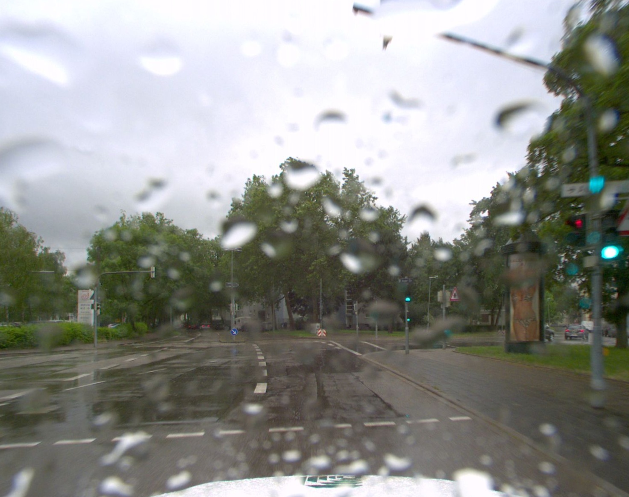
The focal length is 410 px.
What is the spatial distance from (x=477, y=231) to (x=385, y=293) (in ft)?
47.9

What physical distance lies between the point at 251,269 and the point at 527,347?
3303cm

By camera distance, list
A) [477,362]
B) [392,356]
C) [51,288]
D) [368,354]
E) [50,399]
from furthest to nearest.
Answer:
[51,288], [368,354], [392,356], [477,362], [50,399]

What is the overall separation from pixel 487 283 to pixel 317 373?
3978cm

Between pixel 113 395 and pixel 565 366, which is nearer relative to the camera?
pixel 113 395

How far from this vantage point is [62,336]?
90.8ft

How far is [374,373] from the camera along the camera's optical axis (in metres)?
11.6

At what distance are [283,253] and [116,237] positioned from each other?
17870mm

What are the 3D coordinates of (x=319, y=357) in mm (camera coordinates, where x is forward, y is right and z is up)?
(41498, 614, -11042)

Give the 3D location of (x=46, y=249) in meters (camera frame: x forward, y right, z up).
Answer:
(70.49, -44.33, -0.54)

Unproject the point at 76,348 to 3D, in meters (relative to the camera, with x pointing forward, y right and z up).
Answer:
(26.95, -15.70, -6.55)

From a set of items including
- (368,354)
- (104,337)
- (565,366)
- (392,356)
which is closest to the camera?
(565,366)

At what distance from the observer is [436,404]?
7.13 metres

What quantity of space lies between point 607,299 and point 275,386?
1876 centimetres

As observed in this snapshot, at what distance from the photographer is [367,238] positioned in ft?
146

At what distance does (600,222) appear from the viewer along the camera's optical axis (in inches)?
742

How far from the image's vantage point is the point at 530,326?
15639 mm

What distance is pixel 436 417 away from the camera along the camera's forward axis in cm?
612

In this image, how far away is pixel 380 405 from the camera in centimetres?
698

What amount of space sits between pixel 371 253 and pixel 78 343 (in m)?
30.8

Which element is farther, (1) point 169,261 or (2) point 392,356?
(1) point 169,261

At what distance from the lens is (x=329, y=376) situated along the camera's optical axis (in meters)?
11.1

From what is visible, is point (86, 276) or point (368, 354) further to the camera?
point (86, 276)
